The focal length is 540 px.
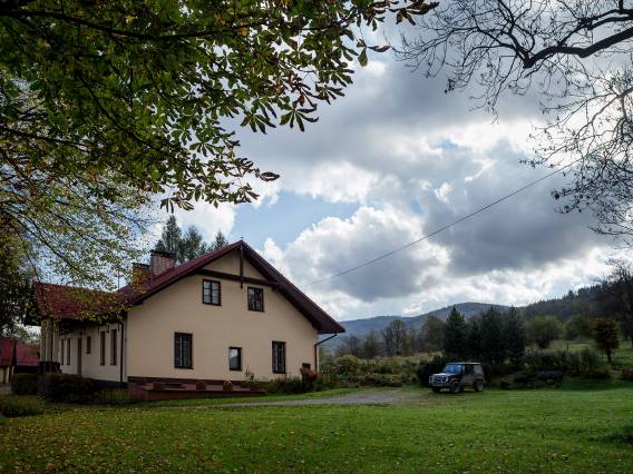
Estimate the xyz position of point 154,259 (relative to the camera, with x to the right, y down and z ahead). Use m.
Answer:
(-9.15, 1.29, 30.55)

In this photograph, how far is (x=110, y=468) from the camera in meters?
8.34

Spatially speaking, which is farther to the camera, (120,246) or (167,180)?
(120,246)

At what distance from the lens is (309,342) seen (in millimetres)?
32254

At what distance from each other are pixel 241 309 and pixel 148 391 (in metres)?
7.68

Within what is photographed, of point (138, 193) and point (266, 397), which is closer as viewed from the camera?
point (138, 193)

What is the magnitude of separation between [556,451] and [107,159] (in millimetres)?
9808

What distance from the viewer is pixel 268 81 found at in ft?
19.3

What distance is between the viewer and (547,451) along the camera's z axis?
34.9 feet

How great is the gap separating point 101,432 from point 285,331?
19844 mm

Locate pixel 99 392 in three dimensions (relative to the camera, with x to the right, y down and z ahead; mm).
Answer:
(-9756, 6999, 24394)

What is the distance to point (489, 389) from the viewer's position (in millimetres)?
29952

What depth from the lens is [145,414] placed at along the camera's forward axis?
14804 millimetres

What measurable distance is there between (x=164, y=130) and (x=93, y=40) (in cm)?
164

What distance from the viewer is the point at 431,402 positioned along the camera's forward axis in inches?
895

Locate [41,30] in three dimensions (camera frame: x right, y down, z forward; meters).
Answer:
(-2.69, -2.02, 5.31)

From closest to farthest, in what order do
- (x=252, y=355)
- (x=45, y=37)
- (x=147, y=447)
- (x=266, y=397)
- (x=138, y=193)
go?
(x=45, y=37)
(x=147, y=447)
(x=138, y=193)
(x=266, y=397)
(x=252, y=355)

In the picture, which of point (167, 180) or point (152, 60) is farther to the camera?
point (167, 180)

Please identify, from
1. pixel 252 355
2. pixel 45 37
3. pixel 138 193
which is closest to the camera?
pixel 45 37

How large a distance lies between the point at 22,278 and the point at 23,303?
9.32 metres

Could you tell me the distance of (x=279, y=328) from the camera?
30.7 metres

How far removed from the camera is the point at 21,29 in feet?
16.7

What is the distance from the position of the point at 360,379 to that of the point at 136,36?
31839 mm
